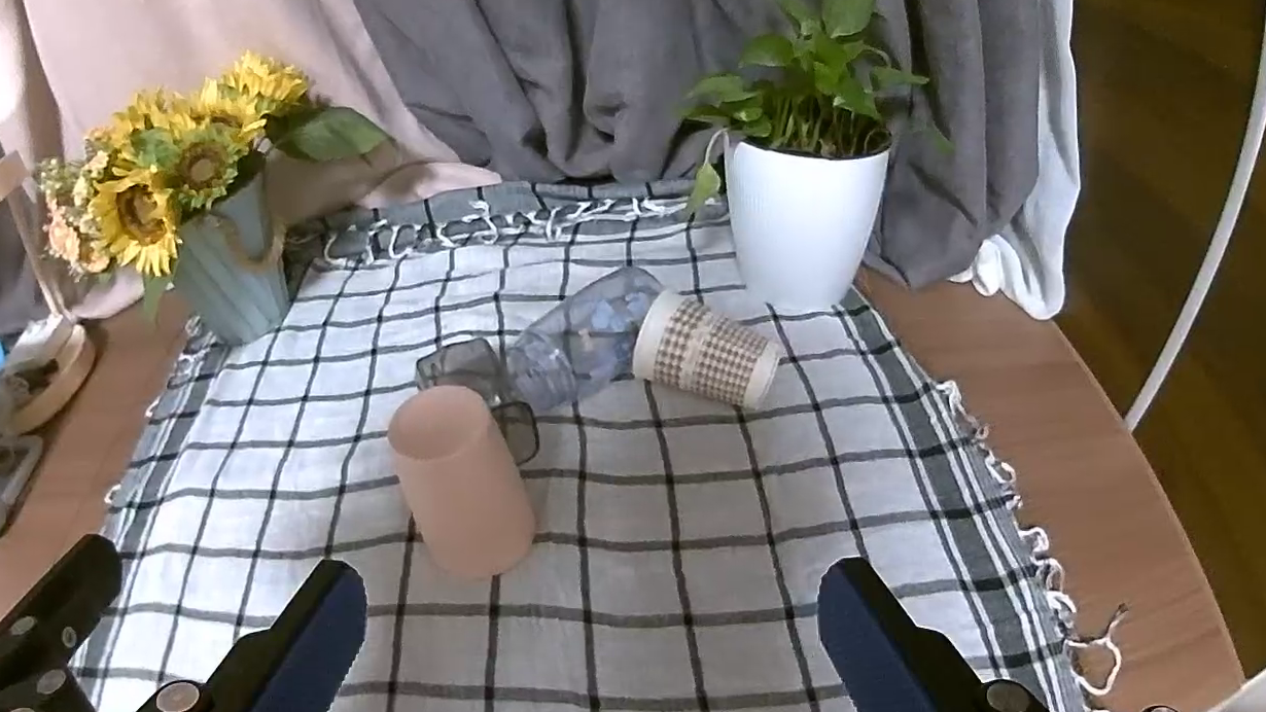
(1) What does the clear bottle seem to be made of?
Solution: Transparent plastic
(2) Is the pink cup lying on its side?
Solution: No, the pink cup is standing upright.
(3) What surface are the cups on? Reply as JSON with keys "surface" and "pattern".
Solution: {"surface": "cloth-covered table", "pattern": "black and white checks"}
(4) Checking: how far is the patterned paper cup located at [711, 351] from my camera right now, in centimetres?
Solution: 43.3 cm
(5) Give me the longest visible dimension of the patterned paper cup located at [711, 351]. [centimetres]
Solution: 10.0 cm
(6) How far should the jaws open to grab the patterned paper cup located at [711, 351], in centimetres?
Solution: 6.2 cm
